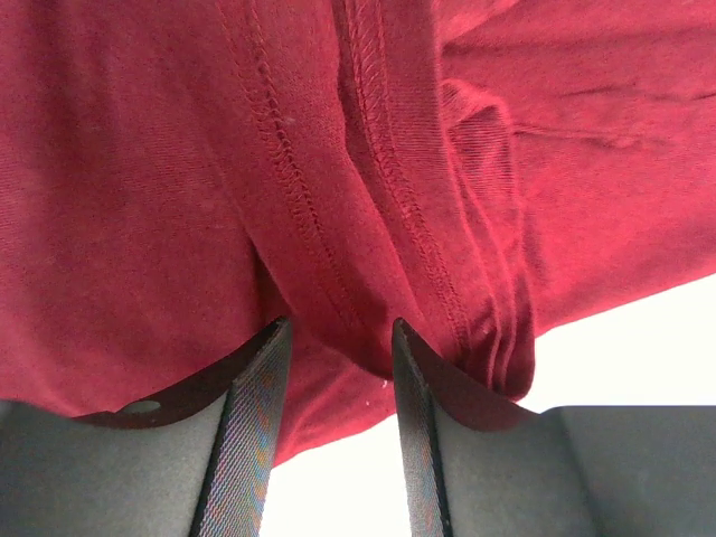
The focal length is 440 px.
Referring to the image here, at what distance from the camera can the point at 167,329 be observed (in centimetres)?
13.9

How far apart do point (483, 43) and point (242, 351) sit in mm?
100

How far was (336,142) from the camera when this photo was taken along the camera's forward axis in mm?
106

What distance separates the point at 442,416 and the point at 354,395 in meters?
0.109

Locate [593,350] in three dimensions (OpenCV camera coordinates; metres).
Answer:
(0.114, 0.037, 0.211)

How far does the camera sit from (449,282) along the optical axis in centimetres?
14.8

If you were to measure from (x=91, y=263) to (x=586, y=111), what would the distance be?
0.158 m

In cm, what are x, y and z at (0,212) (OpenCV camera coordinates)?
(-8.9, -1.6, 10.8)

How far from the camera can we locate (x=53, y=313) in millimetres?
126

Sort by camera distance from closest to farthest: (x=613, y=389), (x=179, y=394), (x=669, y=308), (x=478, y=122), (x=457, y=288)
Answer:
(x=179, y=394), (x=478, y=122), (x=457, y=288), (x=669, y=308), (x=613, y=389)

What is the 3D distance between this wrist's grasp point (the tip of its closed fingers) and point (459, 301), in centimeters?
4.3

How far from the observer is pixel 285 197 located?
0.114m

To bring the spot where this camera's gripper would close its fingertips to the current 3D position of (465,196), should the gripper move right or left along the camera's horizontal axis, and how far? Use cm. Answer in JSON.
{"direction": "right", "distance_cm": 3.7}

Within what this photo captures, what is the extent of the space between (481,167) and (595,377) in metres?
0.158

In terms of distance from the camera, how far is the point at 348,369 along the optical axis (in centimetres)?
16.5

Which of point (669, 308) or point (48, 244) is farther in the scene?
point (669, 308)

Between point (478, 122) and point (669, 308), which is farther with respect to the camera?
point (669, 308)

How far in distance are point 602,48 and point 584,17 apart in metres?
0.016

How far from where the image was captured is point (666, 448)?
0.031 metres

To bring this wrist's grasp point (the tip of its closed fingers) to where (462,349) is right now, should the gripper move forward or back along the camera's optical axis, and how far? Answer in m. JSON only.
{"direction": "forward", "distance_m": 0.023}

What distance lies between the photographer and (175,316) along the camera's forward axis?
0.448 feet

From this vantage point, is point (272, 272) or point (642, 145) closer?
point (272, 272)

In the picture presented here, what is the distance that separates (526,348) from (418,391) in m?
0.096

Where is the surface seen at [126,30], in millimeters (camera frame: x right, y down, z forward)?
(-50, -52, 93)

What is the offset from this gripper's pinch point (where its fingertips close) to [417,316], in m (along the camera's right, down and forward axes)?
(0.027, -0.002, 0.005)

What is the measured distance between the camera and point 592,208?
16.4cm

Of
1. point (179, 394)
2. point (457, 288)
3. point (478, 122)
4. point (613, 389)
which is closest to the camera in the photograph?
point (179, 394)
